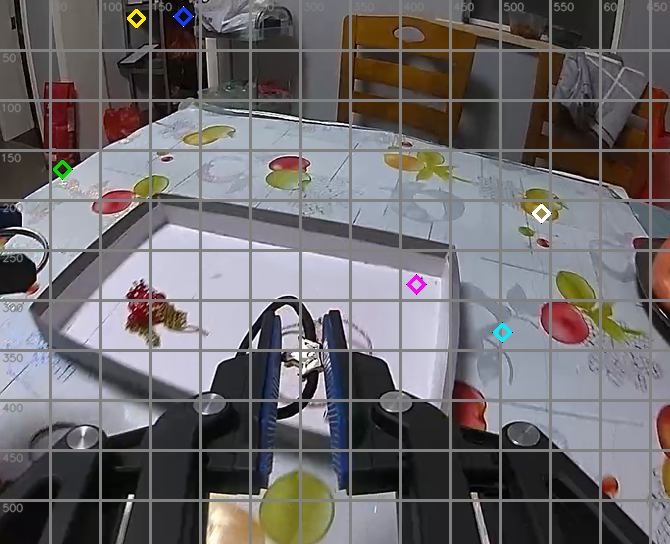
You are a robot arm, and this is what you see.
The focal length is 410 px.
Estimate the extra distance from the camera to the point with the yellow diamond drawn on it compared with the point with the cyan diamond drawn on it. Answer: roughly 173.2 cm
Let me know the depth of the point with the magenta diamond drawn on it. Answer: roughly 35.4 cm
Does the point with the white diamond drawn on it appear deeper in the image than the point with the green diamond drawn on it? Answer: no
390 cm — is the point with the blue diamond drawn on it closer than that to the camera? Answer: yes
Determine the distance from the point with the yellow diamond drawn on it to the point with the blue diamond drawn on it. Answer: roughly 32.4 cm
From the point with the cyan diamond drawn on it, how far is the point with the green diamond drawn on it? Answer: roughly 249.7 cm
